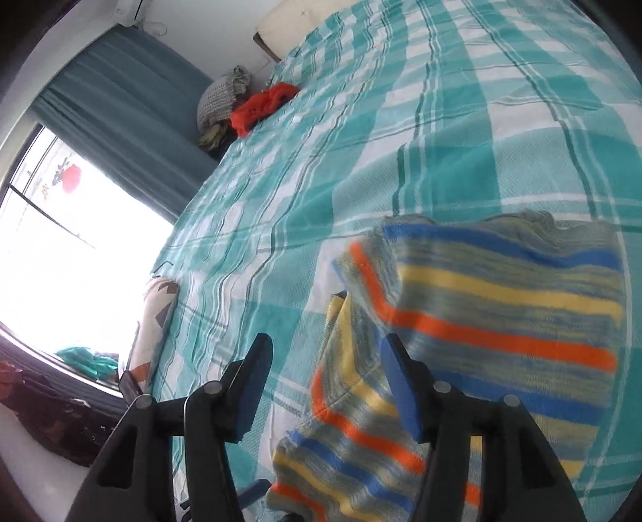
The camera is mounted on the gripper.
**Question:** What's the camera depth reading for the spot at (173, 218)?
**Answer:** 165.2 cm

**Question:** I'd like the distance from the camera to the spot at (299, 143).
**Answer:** 46.0 cm

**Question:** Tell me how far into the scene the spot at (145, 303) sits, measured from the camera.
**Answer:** 53.4 cm

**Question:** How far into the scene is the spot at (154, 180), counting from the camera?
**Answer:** 142.4 cm

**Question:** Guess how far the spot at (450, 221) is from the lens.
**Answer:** 17.0 cm

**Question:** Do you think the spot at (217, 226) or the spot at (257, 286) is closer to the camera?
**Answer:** the spot at (257, 286)

